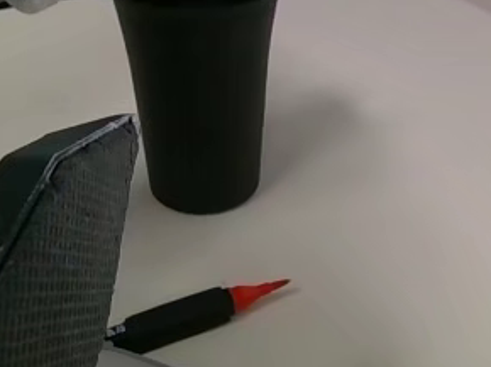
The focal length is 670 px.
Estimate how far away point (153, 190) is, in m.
0.341
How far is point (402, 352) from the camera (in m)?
0.259
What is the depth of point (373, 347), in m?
0.262
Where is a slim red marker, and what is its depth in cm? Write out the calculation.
Pixel: (170, 323)
Opposite edges: (111, 344), (288, 281)
Size in the image = sqrt((288 - 111)^2 + (344 - 281)^2) = 188 px
Physical size ≈ 7.7 cm
Depth = focal length * physical size / size in the image = 670 * 7.7 / 188 = 27.4 cm
